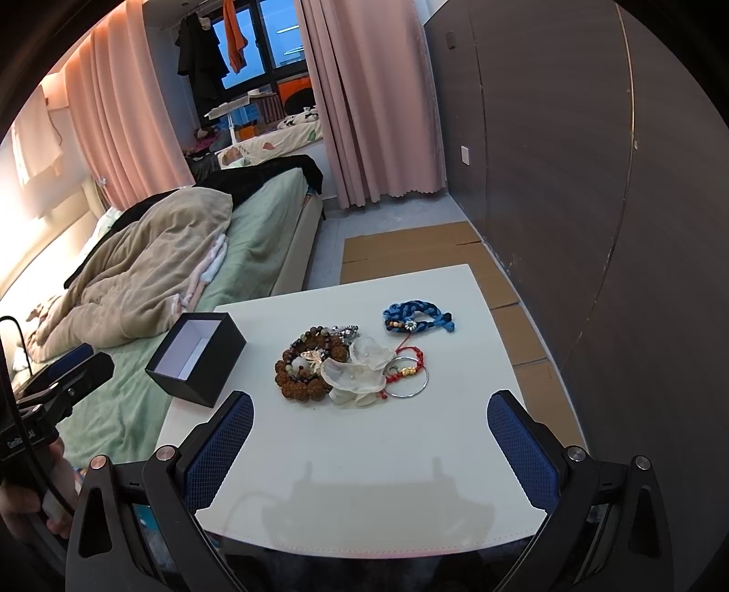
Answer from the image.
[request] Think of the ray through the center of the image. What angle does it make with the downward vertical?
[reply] ~51 degrees
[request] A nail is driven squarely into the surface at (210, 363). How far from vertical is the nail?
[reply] ~88 degrees
